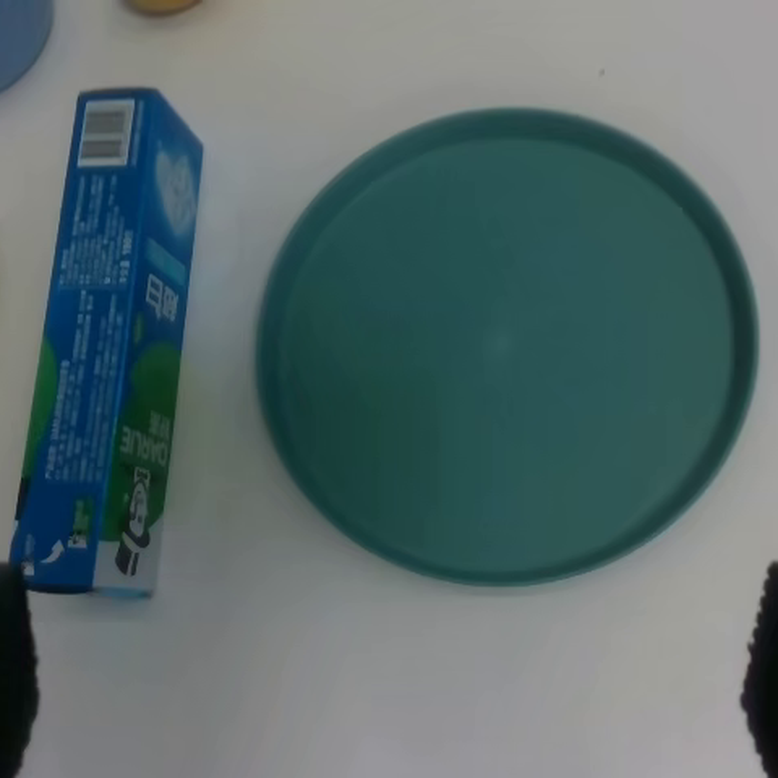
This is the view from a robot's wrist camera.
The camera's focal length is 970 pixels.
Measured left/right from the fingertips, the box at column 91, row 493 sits 124 millimeters to the left.
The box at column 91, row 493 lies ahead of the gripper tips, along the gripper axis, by 280 millimeters.
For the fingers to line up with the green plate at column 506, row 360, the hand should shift 61 millimeters to the right.
